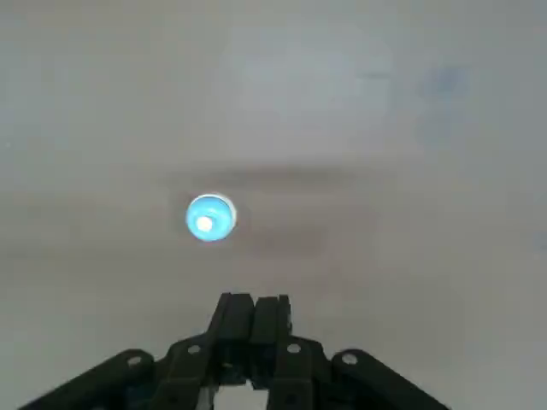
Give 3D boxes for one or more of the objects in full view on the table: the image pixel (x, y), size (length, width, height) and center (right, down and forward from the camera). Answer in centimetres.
blue bottle cap: [212, 217], [6.0, 5.5, 4.0], [-7.8, 1.4, 42.7] cm

